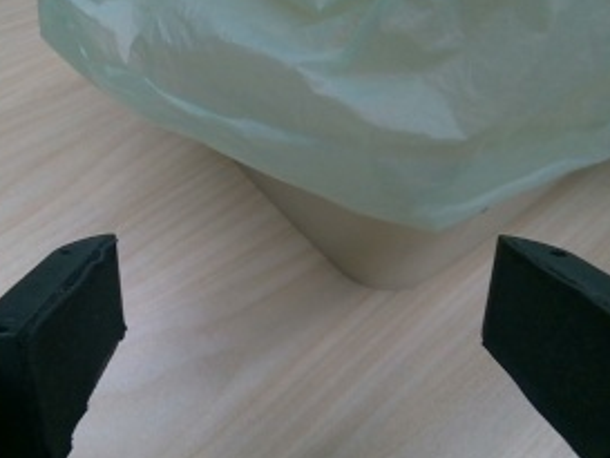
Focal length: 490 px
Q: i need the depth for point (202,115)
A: Approximately 5.7 inches.
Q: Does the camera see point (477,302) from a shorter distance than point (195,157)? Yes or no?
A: Yes.
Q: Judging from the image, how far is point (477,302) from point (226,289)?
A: Estimated: 3.9 inches.
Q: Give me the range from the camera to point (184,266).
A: That's 7.7 inches.
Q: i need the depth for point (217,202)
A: Close to 8.5 inches.
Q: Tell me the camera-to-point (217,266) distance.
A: Roughly 7.7 inches.
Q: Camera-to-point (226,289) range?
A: That's 7.5 inches.
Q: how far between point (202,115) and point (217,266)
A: About 2.8 inches, straight-line.
